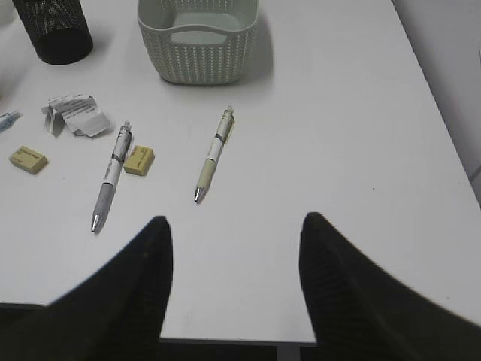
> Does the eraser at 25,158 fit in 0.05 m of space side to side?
Yes.
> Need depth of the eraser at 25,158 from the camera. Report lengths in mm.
Estimated at 400 mm.
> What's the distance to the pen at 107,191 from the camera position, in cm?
Approximately 38.1 cm.
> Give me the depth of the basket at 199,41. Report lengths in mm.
I'd estimate 460 mm.
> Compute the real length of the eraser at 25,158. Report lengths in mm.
Around 33 mm long.
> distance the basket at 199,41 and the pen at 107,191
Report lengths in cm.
It's about 21.5 cm.
